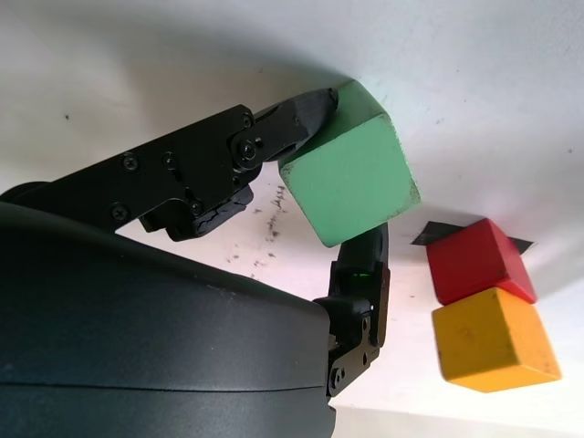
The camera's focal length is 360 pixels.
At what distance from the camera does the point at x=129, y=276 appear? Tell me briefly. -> The estimated depth of the point at x=129, y=276 from the camera is 5.6 centimetres.
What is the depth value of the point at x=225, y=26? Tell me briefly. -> The z-distance from the camera to the point at x=225, y=26 is 15.4 centimetres.
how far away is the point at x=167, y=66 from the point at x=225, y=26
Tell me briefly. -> Straight-line distance, the point at x=225, y=26 to the point at x=167, y=66: 3.6 centimetres.
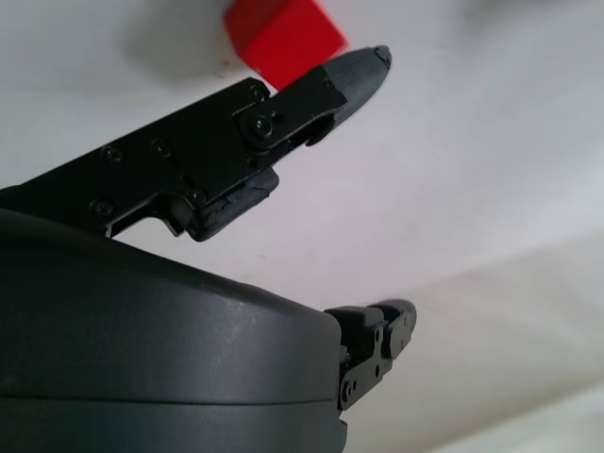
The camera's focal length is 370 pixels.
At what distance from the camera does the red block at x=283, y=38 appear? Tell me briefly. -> The estimated depth of the red block at x=283, y=38 from the camera is 19.7 centimetres.
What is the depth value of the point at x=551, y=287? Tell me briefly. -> The z-distance from the camera to the point at x=551, y=287 is 81.8 centimetres.
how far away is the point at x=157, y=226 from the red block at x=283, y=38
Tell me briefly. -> Straight-line distance, the red block at x=283, y=38 to the point at x=157, y=226: 22.7 centimetres.
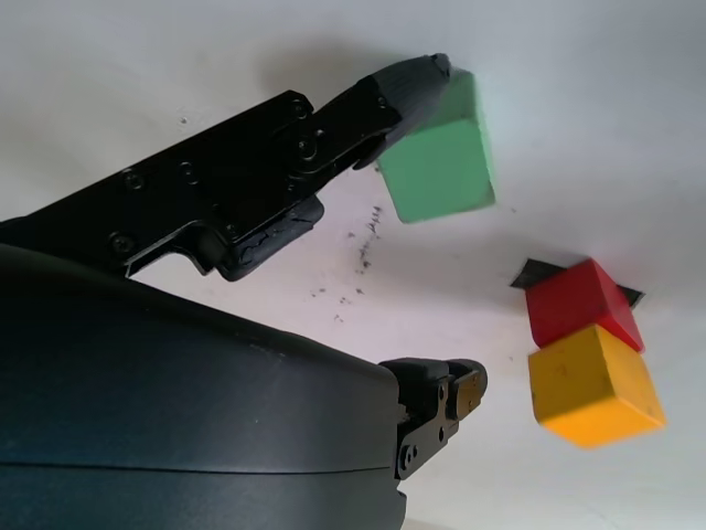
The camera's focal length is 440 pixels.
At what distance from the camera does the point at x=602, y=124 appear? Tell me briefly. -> The estimated depth of the point at x=602, y=124 from the camera is 21.6 centimetres.
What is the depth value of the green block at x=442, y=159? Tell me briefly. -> The z-distance from the camera to the green block at x=442, y=159 is 19.0 centimetres.
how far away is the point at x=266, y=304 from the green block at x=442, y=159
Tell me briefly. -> Straight-line distance, the green block at x=442, y=159 to the point at x=266, y=304: 21.8 centimetres.
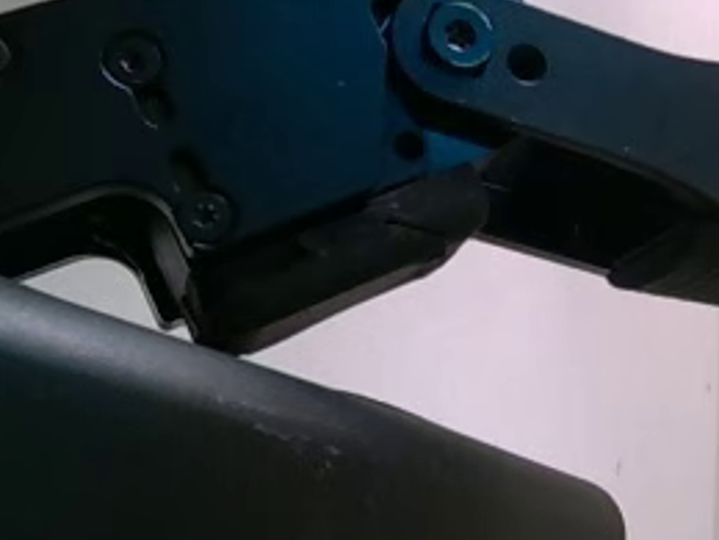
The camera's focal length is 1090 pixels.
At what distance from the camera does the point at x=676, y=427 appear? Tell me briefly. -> The estimated depth of the point at x=676, y=427 from the camera is 58.8 centimetres.
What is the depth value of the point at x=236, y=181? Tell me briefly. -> The z-distance from the camera to the point at x=236, y=181 is 8.5 centimetres.
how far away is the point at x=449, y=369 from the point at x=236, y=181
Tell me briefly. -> Straight-line distance, the point at x=236, y=181 to the point at x=449, y=369: 29.2 centimetres.
